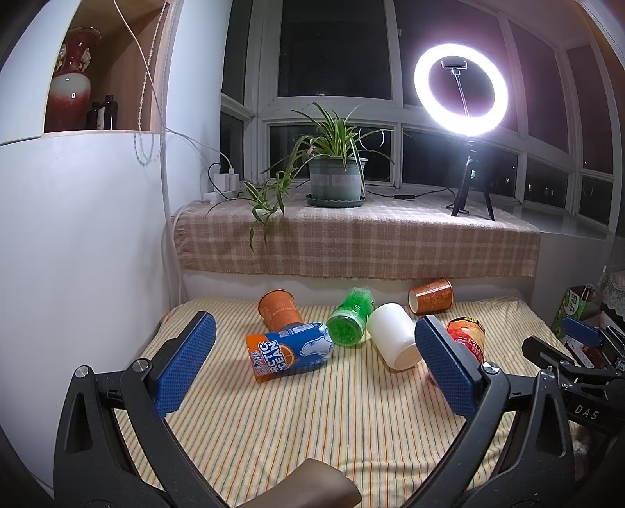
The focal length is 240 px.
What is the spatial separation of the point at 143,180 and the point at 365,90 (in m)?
1.068

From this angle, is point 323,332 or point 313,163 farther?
point 313,163

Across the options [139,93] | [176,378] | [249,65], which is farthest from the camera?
[249,65]

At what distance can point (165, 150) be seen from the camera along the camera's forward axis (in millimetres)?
426

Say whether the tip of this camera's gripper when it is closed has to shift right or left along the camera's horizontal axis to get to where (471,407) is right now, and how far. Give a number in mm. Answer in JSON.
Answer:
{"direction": "right", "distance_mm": 53}

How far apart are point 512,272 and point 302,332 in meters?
0.538

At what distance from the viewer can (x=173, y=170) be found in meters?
0.470

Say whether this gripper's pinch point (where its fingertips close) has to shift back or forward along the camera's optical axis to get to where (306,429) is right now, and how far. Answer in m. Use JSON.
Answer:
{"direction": "forward", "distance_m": 0.099}

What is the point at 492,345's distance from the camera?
0.331 m

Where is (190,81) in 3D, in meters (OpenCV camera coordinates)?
(-0.317, -0.426, 0.453)

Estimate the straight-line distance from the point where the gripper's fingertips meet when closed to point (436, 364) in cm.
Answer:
7.2

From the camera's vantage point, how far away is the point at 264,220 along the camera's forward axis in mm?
456

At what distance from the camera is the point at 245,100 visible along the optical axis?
38.36 inches

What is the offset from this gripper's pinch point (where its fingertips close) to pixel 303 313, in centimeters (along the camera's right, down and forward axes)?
(-1.9, 10.1, 34.3)

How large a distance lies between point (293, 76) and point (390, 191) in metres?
0.756

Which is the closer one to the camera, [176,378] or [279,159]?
[176,378]

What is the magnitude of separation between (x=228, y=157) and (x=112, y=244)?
2.528 feet

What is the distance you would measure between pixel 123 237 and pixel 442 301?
0.625 meters

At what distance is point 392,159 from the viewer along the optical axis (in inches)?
43.01

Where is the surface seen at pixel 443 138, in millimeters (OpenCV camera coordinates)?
(689, -571, 1047)

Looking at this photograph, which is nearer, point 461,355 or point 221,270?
point 461,355

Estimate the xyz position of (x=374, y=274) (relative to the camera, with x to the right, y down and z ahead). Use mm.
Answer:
(126, 56, 481)

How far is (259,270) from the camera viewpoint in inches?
19.52

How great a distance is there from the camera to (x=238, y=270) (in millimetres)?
499

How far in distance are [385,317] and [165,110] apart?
0.601 meters

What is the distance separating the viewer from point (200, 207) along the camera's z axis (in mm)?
526

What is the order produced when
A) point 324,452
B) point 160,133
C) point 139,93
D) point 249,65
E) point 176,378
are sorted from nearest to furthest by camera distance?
point 176,378 → point 324,452 → point 139,93 → point 160,133 → point 249,65
